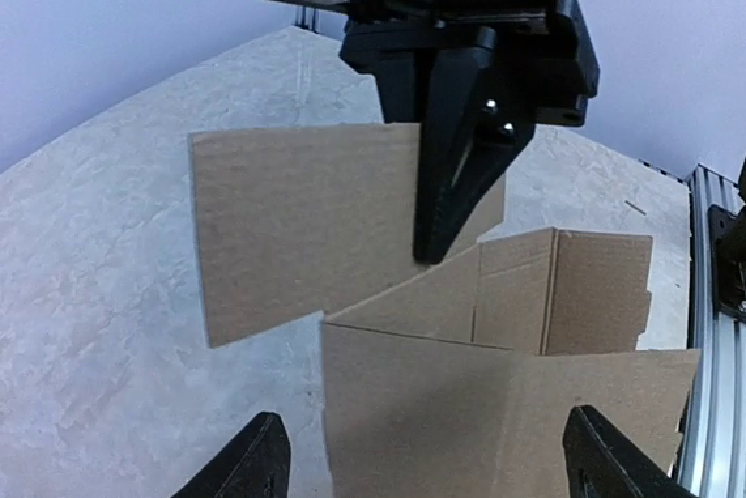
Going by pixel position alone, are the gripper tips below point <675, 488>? No.
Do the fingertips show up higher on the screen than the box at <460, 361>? No.
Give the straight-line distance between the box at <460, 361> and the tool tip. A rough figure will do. 4cm from the fingertips.
